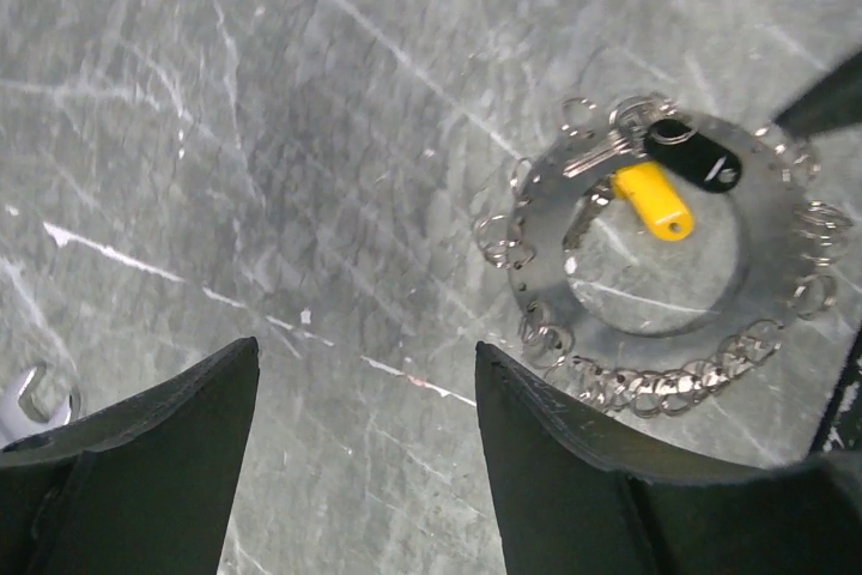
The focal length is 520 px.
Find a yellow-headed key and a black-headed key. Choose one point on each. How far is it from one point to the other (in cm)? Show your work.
Yellow-headed key: pixel (655, 200), depth ≈ 24.9 cm
Black-headed key: pixel (694, 152), depth ≈ 24.7 cm
Gap across the image ≈ 2.9 cm
Depth gap = 24.9 - 24.7 = 0.2 cm
Straight-line distance = sqrt(gap across the image^2 + depth gap^2) = sqrt(2.9^2 + 0.2^2) = 2.9 cm
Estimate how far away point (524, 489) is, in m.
0.096
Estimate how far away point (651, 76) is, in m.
0.262
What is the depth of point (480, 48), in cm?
27.6
